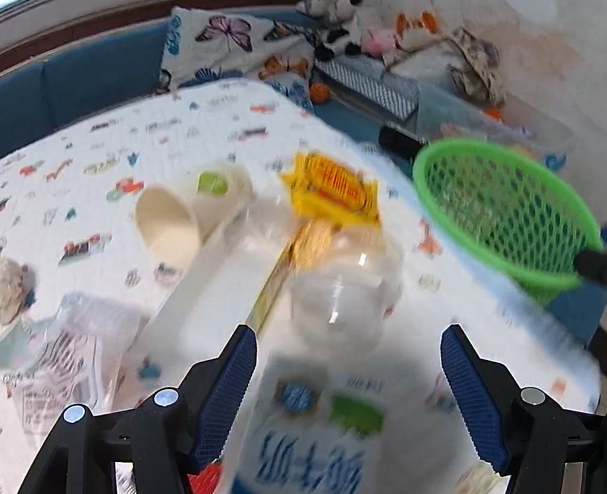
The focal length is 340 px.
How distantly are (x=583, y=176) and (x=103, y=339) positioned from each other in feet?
3.637

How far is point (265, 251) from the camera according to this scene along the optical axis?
0.906 ft

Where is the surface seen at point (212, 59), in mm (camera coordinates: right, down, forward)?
(-333, -643, 1022)

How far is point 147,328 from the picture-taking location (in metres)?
0.220

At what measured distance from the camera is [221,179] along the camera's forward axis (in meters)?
0.252

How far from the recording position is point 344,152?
390 millimetres

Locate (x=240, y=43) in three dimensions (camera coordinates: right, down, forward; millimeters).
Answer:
(-244, -721, 1045)

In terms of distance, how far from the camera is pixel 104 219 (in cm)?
29.6

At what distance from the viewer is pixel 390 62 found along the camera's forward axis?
1024 mm

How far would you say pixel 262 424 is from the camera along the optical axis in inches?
5.41

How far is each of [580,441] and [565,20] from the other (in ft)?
3.558

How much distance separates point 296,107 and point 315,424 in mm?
448

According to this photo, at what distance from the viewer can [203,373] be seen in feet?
0.284

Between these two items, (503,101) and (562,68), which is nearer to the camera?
(562,68)

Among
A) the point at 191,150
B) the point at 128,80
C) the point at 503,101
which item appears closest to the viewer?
the point at 191,150

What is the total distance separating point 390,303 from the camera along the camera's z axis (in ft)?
0.798

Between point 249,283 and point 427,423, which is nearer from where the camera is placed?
point 427,423

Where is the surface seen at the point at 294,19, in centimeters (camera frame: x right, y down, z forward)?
(-6.7, -95.1, 119.4)

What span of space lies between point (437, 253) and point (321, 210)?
114 mm

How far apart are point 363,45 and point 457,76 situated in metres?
0.421

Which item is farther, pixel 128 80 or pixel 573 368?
pixel 128 80

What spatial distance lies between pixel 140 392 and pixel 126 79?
3.907 feet

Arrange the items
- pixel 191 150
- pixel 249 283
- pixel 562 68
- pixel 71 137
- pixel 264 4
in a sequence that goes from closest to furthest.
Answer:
pixel 249 283 → pixel 191 150 → pixel 71 137 → pixel 562 68 → pixel 264 4
